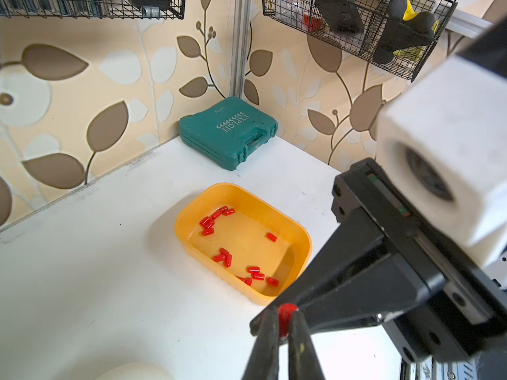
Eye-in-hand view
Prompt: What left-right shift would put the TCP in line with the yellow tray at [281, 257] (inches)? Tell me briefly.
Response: 0.2 in to the left or so.

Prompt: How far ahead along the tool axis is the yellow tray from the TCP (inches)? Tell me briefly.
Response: 11.8 in ahead.

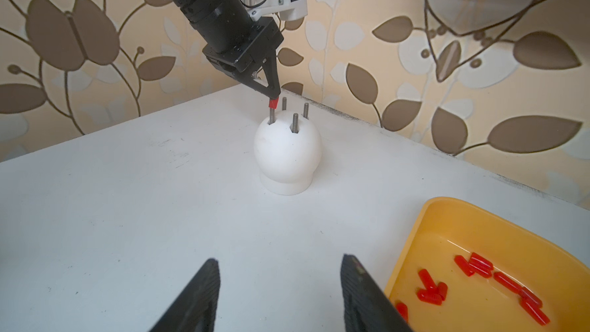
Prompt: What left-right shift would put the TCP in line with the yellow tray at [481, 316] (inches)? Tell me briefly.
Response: 8.8 in to the right or so.

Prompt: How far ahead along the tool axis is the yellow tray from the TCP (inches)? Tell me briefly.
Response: 3.1 in ahead.

